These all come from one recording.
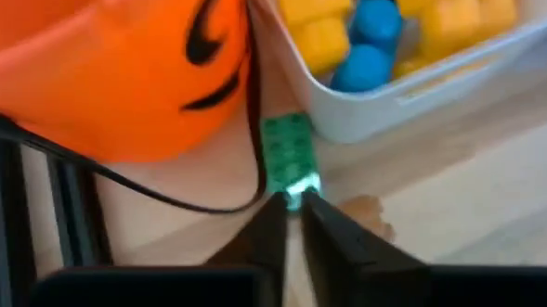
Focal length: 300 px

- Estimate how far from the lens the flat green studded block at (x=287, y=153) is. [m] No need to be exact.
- 0.19 m
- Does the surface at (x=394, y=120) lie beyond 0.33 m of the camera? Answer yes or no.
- No
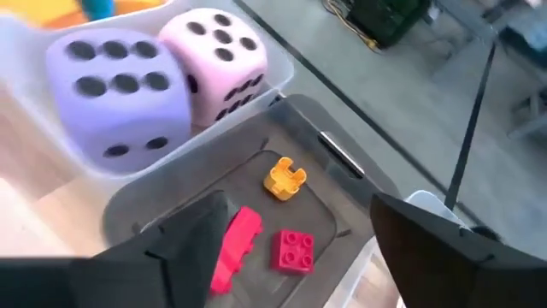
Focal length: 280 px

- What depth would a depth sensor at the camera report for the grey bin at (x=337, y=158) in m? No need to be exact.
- 0.27 m
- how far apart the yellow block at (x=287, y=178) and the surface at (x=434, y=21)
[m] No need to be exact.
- 3.72 m
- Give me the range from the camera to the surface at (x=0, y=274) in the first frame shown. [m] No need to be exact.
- 0.18 m
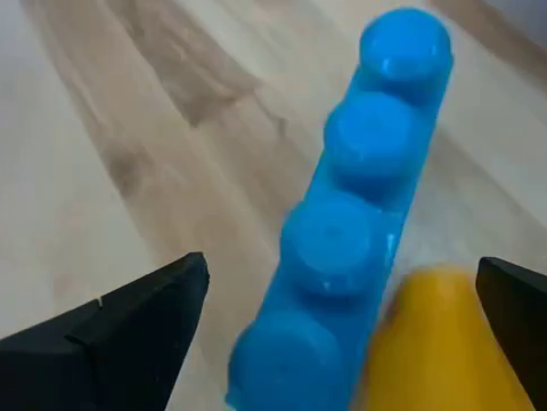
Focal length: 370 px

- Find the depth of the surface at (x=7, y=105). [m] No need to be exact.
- 0.21 m
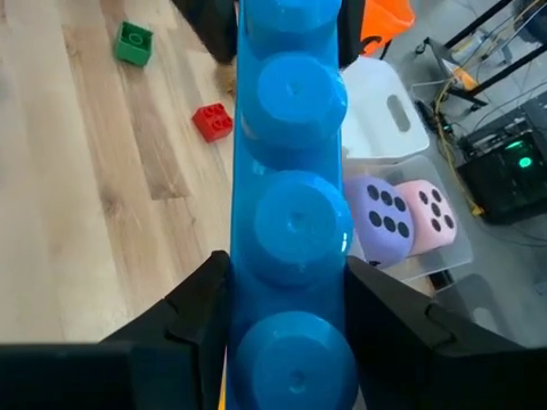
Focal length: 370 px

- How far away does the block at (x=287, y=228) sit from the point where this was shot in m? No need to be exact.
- 0.08 m
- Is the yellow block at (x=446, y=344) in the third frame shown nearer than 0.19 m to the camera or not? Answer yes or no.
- Yes
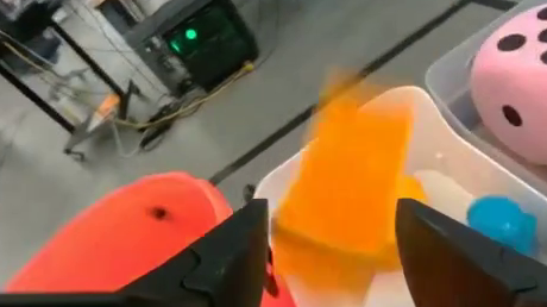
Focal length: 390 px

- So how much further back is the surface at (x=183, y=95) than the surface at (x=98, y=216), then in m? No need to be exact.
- 2.73 m
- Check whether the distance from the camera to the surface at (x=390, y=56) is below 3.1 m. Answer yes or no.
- Yes
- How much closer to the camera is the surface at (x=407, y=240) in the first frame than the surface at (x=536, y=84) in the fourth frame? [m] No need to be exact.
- 3.12 m
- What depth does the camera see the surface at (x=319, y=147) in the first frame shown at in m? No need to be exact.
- 0.21 m
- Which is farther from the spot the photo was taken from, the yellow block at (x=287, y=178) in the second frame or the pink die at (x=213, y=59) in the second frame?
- The yellow block
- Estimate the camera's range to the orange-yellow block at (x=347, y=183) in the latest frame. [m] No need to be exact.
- 0.11 m
